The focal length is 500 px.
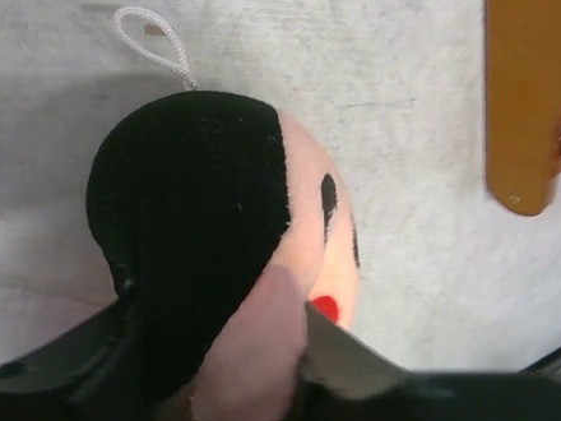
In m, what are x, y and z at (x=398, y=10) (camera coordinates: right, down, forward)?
(0.053, -0.091, 0.233)

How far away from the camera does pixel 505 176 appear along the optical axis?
0.331m

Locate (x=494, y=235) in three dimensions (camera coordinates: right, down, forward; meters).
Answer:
(0.161, 0.019, 0.393)

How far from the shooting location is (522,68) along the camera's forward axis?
273 millimetres

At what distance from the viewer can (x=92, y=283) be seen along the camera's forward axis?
192 millimetres

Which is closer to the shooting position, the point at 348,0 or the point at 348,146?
the point at 348,0

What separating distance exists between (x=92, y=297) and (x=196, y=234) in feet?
0.332

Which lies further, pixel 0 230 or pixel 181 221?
pixel 0 230

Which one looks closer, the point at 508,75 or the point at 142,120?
the point at 142,120

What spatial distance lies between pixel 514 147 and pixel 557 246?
22.4cm

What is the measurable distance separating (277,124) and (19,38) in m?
0.081

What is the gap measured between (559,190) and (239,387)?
1.365 ft

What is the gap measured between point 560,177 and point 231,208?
0.387 m

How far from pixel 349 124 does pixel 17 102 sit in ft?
0.490

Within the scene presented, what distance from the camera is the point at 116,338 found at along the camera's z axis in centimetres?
8.8

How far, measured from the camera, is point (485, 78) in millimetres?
297

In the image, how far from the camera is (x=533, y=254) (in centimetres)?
45.9

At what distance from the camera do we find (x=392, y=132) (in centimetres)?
26.6

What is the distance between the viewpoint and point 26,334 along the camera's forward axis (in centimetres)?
18.3

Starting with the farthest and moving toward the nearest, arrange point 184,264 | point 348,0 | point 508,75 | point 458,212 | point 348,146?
point 458,212 → point 508,75 → point 348,146 → point 348,0 → point 184,264

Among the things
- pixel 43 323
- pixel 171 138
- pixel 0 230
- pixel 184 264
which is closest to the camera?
pixel 184 264

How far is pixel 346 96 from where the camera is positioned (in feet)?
0.772

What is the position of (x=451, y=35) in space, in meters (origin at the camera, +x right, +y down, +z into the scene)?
(0.087, -0.089, 0.264)
